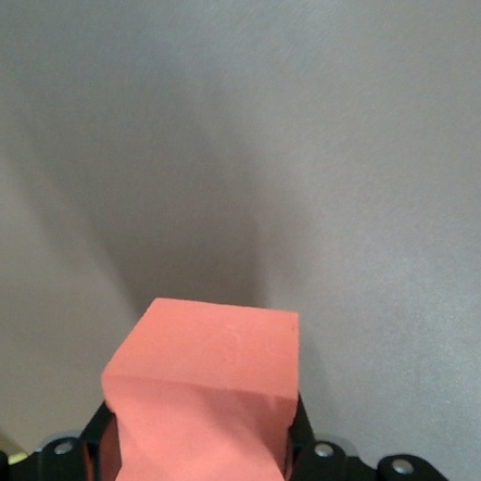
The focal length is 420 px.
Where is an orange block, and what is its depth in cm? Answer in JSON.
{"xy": [200, 382], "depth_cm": 12.7}
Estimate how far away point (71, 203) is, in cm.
23.5
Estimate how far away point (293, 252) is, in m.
0.22
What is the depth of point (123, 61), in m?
0.21
